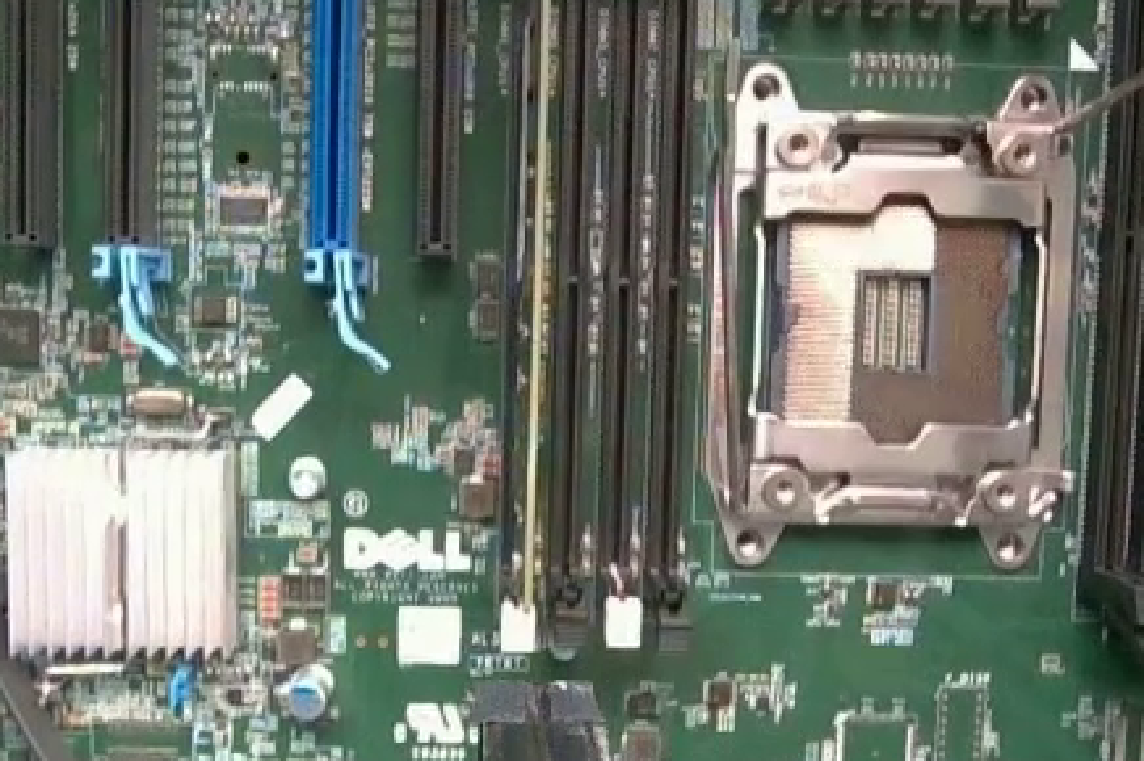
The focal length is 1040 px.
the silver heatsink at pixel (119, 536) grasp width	4.5 centimetres.
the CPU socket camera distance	21.2 centimetres.
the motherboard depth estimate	21.1 centimetres.
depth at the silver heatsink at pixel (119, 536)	20.9 centimetres.
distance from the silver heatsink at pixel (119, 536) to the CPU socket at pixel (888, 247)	16.8 centimetres.
